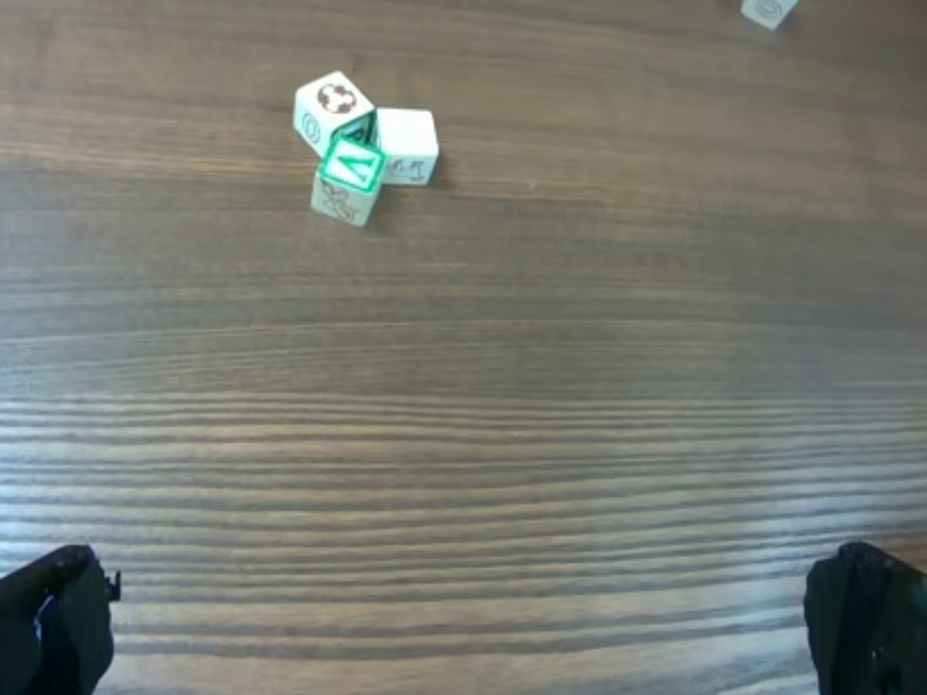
**The small green-printed cube at (355, 162) — how far ahead of the fingertips along the approach axis? A rough figure will do. Reply in plain English.**
The small green-printed cube at (355, 162) is 30 centimeters ahead.

**The soccer-ball cube at (335, 107) — how much sideways and how much up or down to line up? A rough figure will do. Reply in plain English.**
7 centimeters left and 0 centimeters up, then it's aligned.

**How far sideways must you move the gripper to be aligned with the small green-printed cube at (355, 162)? A rough figure will do. Reply in plain English.**
I'd say 6 centimeters left.

**Question for the scene: gripper goes 15 centimeters ahead in its facing direction — is the soccer-ball cube at (335, 107) still beyond it?**
Yes.

